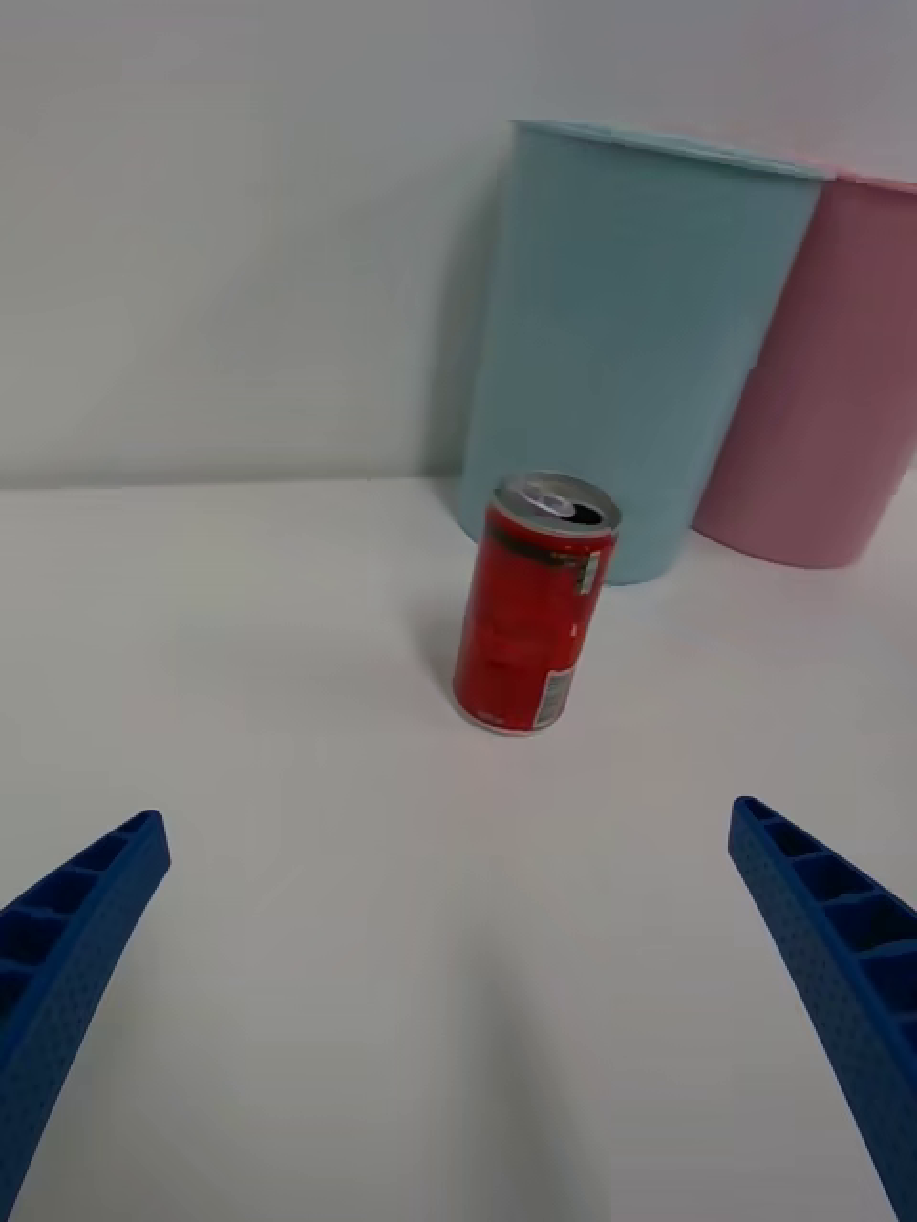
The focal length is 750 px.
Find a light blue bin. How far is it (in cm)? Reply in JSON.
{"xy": [625, 316], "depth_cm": 36.0}
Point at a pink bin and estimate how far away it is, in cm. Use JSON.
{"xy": [830, 413], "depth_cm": 44.6}
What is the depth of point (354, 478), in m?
0.518
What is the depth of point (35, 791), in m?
0.262
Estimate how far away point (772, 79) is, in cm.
45.3
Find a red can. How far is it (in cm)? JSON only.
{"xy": [543, 558], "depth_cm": 27.4}
